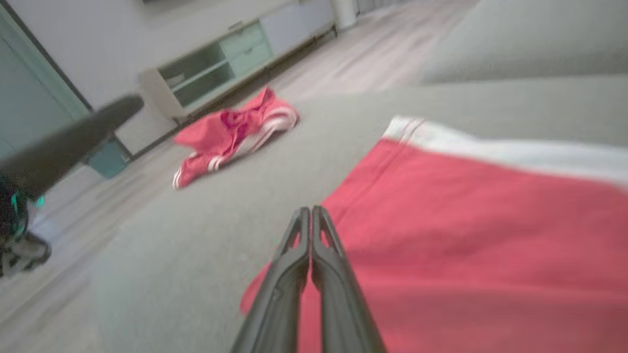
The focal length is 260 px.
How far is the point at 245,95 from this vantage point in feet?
7.797

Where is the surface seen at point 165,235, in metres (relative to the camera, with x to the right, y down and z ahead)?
(-0.179, 0.071, 0.303)

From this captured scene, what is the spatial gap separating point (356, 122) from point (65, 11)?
2.319m

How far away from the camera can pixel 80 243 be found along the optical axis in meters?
1.279

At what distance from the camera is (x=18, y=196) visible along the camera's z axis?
11.8 centimetres

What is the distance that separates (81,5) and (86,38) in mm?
207

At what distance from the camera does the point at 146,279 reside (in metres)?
0.258

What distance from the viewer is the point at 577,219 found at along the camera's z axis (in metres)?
0.102

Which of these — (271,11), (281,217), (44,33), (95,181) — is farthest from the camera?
(271,11)

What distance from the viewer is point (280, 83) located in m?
2.282

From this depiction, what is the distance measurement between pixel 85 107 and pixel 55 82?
0.212 meters

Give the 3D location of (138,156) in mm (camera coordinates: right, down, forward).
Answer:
(-1395, -160, 2020)

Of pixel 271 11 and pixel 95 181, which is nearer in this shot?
pixel 95 181

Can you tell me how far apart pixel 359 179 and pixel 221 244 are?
0.520ft

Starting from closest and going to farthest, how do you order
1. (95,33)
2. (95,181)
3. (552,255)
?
(552,255), (95,33), (95,181)

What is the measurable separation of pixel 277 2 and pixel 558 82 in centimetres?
313.0

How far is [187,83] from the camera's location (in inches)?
77.21

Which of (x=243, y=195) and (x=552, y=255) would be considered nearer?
(x=552, y=255)

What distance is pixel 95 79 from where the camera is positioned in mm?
1777

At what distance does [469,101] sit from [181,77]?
6.966ft

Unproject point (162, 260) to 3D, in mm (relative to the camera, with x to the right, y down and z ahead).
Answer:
(-162, 91, 268)

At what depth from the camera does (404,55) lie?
68.27 inches

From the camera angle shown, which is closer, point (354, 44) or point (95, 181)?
point (95, 181)
